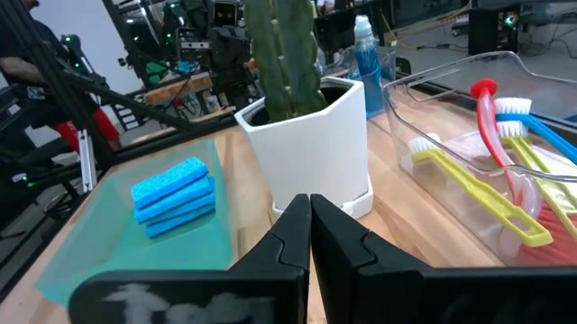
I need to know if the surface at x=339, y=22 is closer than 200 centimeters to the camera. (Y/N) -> N.
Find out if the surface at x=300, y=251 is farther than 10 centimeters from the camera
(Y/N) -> N.
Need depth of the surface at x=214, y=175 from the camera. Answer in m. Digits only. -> 0.440
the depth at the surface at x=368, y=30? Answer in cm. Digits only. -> 52.2
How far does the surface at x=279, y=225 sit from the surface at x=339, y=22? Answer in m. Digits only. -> 4.880
